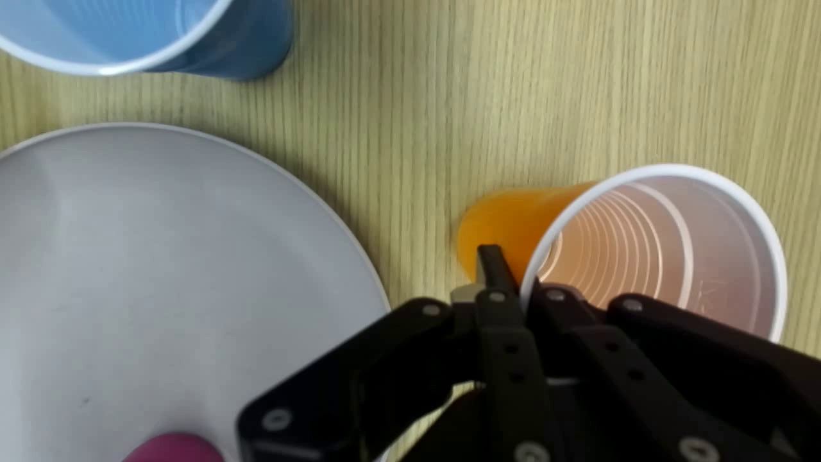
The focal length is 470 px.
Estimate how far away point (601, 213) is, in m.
0.21
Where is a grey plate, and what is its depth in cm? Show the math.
Pixel: (193, 256)
Edge pixels: (194, 131), (194, 433)
Size in pixels = 433 - 131 = 302 px
Actual size ≈ 16.6 cm
Distance from the camera = focal length * actual size / size in pixels = 470 * 16.6 / 302 = 25.8 cm
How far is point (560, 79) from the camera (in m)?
0.25
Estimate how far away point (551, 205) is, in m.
0.15
